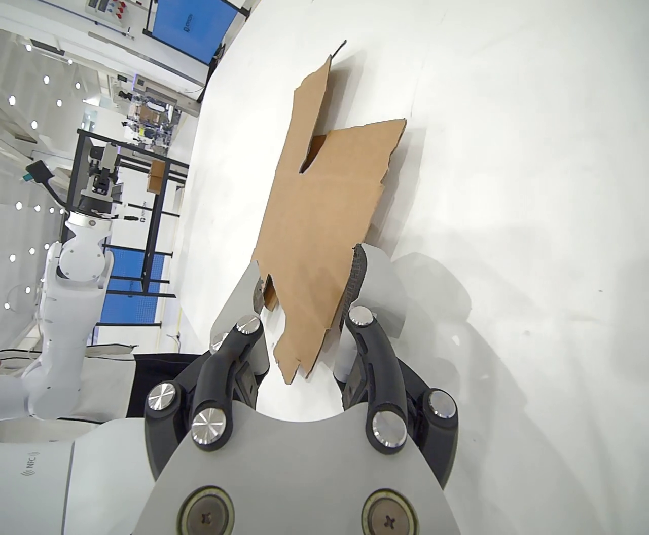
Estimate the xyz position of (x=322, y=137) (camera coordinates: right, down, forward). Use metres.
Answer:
(0.011, -0.096, 0.187)

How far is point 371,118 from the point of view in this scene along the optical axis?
0.511 feet

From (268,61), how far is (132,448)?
0.56 metres

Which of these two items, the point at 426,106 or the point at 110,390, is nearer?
the point at 426,106

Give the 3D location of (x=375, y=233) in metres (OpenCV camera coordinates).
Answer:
(0.039, -0.016, 0.142)

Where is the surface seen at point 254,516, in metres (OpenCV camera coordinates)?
(-0.010, 0.049, 0.044)

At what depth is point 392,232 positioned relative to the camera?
0.436ft

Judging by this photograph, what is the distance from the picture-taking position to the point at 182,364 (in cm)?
86.4

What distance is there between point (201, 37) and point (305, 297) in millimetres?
4435

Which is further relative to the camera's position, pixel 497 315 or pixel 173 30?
pixel 173 30

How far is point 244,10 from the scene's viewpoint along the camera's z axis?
106.39 inches

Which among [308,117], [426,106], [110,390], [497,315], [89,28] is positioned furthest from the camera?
[89,28]

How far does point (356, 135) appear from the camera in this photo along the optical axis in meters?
0.15

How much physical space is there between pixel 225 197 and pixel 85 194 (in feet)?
0.89

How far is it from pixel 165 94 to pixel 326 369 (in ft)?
16.16

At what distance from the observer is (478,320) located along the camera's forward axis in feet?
0.30

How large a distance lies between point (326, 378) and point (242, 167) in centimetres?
30.9

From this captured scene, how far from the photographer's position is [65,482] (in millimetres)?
245

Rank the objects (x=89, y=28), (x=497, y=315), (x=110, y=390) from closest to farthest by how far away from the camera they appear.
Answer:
1. (x=497, y=315)
2. (x=110, y=390)
3. (x=89, y=28)

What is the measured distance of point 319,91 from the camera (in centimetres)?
17.9

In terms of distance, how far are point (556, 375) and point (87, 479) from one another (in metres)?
0.43

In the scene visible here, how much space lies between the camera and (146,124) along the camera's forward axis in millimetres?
3928
